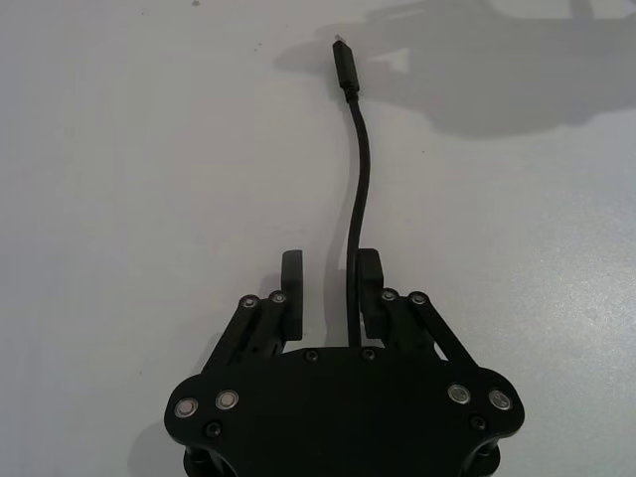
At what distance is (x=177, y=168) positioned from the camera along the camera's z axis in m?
0.215

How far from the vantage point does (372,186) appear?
0.202 meters

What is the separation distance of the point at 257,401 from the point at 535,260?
0.486ft

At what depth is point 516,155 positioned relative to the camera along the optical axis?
20.2cm

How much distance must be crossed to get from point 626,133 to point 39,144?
325 millimetres

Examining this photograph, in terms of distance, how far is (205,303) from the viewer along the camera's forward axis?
19.2 cm

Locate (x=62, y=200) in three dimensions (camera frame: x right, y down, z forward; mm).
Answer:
(-141, -22, 214)

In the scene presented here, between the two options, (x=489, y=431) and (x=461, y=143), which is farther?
(x=461, y=143)

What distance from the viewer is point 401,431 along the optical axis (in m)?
0.098

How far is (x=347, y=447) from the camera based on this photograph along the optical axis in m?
0.094

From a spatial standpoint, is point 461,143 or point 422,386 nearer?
point 422,386

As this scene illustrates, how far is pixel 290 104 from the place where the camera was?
221 mm

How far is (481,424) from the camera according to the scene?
0.101 metres

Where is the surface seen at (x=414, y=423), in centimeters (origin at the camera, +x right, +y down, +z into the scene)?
(2.5, 4.7, 9.9)

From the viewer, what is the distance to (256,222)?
203 mm

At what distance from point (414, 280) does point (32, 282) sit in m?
0.195

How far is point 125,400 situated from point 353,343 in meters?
0.109

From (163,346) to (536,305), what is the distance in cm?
17.7

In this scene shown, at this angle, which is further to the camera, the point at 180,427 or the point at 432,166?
the point at 432,166

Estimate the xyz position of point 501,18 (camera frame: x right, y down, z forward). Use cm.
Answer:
(10.5, -12.6, 22.0)

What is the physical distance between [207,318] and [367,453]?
0.118 m
